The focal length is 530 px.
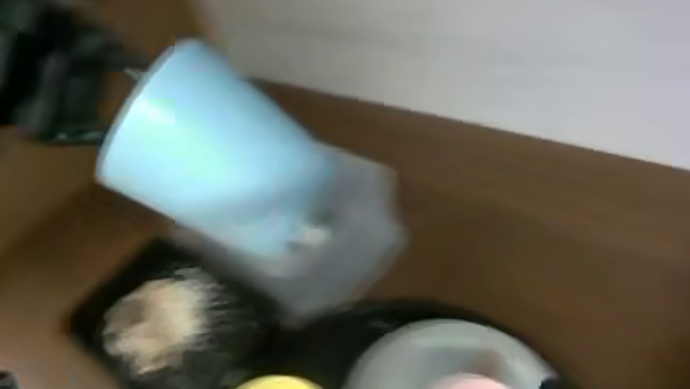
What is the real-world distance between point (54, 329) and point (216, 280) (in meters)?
0.248

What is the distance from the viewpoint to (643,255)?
59.4 cm

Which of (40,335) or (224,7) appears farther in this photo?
(224,7)

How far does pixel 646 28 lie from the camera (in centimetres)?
60.3

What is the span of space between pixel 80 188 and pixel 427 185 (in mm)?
640

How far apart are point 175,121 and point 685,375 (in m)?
0.485

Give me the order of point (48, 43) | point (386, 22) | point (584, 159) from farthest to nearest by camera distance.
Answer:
point (386, 22), point (584, 159), point (48, 43)

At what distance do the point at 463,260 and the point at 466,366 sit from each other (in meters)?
0.140

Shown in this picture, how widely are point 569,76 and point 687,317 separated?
0.306 meters

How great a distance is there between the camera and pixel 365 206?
645 mm

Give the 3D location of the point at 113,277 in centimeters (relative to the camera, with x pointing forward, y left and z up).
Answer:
(74.1, 34.0, -12.2)

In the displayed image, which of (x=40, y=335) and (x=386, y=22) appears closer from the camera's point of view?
(x=40, y=335)

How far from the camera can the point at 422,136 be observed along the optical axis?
2.719ft

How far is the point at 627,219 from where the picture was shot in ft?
2.076

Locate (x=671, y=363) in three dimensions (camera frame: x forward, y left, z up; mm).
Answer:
(504, -286, -150)

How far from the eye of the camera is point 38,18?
23.1 centimetres

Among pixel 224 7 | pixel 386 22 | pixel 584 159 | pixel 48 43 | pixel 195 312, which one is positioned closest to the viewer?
pixel 48 43

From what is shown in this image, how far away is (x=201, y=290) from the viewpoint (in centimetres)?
68.3

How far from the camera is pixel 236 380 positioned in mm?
570

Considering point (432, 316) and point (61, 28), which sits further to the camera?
point (432, 316)

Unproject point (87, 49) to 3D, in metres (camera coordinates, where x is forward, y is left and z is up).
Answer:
(0.250, 0.127, 0.072)

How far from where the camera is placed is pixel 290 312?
0.622 metres

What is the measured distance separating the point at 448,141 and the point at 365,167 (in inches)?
8.09
